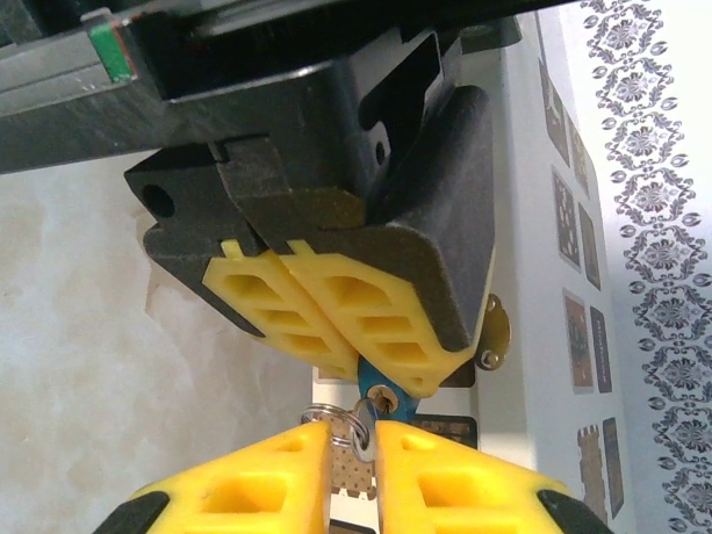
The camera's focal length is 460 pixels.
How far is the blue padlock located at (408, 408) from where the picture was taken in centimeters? 11.3
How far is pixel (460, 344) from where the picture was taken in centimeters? 8.2
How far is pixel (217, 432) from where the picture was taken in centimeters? 17.3
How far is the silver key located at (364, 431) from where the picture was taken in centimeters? 10.8
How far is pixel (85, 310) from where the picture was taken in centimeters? 14.7
